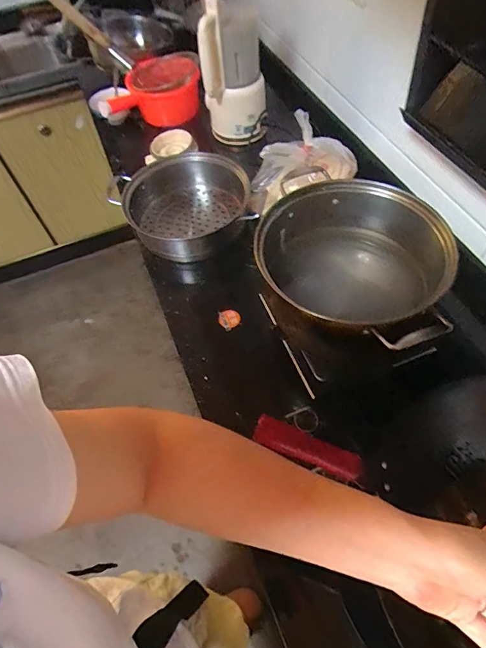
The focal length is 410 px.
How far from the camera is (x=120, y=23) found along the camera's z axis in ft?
3.874

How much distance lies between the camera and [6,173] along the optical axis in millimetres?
1514

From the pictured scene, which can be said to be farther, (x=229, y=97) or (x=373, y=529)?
(x=229, y=97)

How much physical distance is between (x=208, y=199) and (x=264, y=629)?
1.184m

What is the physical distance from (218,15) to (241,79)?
13.5 cm

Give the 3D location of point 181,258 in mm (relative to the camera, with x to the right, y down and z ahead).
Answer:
(-130, -139, 869)

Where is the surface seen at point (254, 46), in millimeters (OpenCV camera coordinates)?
(27, -643, 943)

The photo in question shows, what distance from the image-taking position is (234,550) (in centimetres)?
123.3

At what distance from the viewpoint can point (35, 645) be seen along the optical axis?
8.65 inches

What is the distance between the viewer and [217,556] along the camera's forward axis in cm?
124.7

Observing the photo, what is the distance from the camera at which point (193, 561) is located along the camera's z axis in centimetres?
125.3

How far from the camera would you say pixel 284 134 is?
1.093 metres

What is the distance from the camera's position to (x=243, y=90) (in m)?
0.973

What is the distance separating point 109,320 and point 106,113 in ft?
2.794

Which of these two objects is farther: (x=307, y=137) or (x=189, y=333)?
(x=307, y=137)

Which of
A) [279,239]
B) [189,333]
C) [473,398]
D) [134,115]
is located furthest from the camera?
[134,115]

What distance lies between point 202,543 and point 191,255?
0.933 metres

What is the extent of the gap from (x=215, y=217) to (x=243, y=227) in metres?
0.114

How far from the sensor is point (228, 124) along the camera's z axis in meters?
1.026

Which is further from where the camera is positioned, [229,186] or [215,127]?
[215,127]

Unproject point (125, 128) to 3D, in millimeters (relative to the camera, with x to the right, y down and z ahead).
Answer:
(-350, -585, 1223)

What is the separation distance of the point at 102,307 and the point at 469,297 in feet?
4.680

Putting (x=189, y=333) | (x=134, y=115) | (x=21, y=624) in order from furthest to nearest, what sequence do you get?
(x=134, y=115) > (x=189, y=333) > (x=21, y=624)
